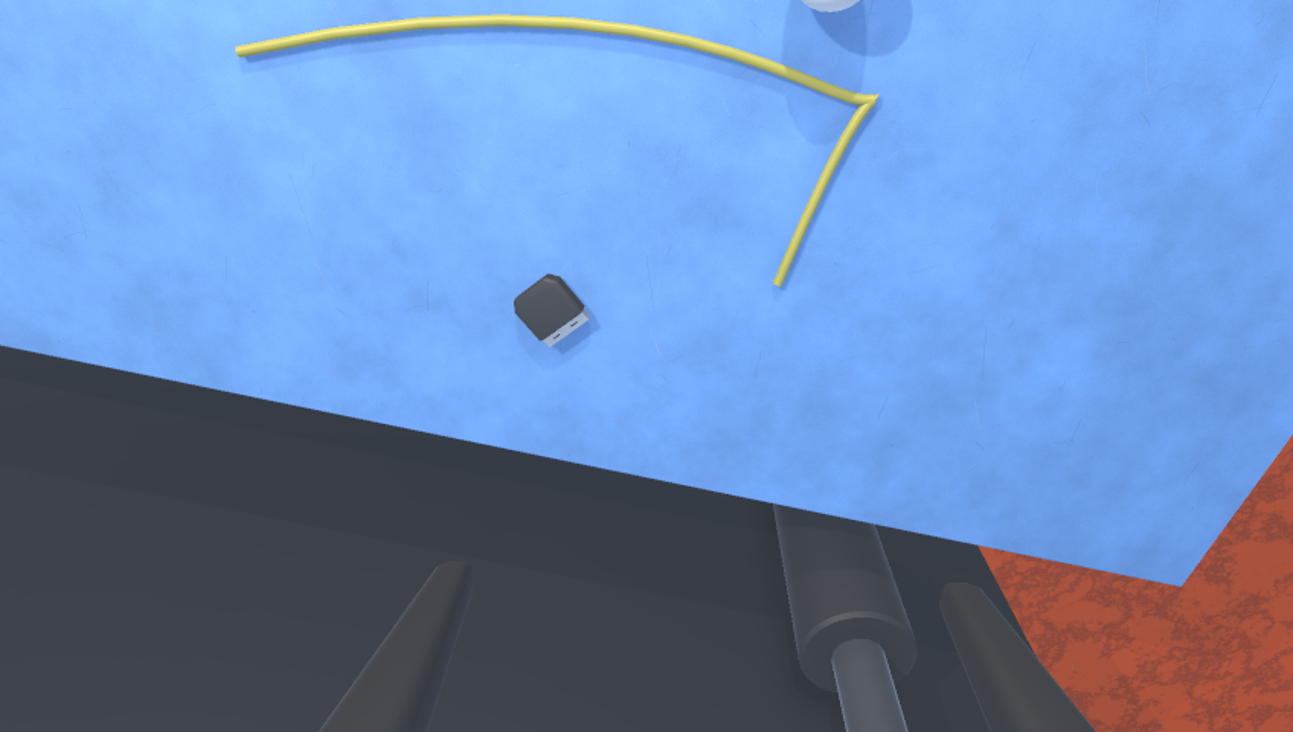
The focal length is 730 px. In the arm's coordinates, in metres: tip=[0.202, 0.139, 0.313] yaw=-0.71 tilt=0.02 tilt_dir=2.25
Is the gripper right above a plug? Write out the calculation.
Plug: pixel (551, 310)
Going straight down, the gripper lands at: (695, 189)
Offset right in the picture ~ -0.085 m
Offset up in the picture ~ -0.074 m
Picture right, in the arm's axes = (cos(yaw), sin(yaw)) = (cos(-0.71), sin(-0.71)) = (0.758, -0.652)
Picture up, in the arm's axes = (-sin(yaw), cos(yaw)) = (0.652, 0.758)
Move = offset right * picture right + offset up * picture up = -0.085 * (0.758, -0.652) + (-0.074) * (0.652, 0.758) = (-0.113, -0.001) m
Target = tip + move = (0.202, 0.139) + (-0.113, -0.001) = (0.089, 0.138) m
Distance to move = sqrt((-0.113)**2 + (-0.001)**2) = 0.113 m
Lined up (within 0.02 m)? 0.113 >= 0.02, so no
